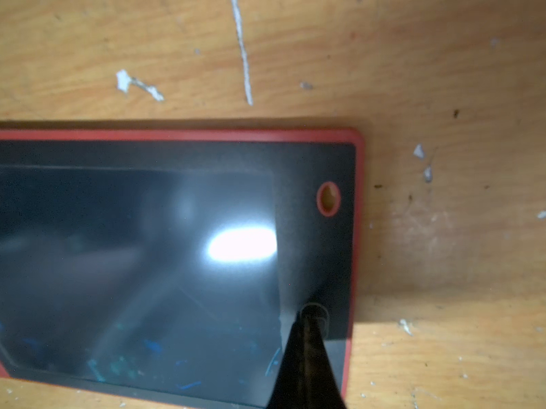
Query: I need the actual distance from the spot at [482, 202] to the spot at [58, 90], not the on-screen one.
Result: 5.8 inches.
Query: Is the spot at [532, 278] less than 1 inch away from where the picture was taken?
Result: No.
Query: Could you check which is nearer to the camera, the spot at [286, 284] or the spot at [49, 266]?
Result: The spot at [286, 284].
Query: Looking at this photo, what's the depth of the red tablet located at [125, 230]?
Result: 3.8 inches.
Query: between the spot at [482, 202] and the spot at [255, 342] which is further from camera
Result: The spot at [255, 342].
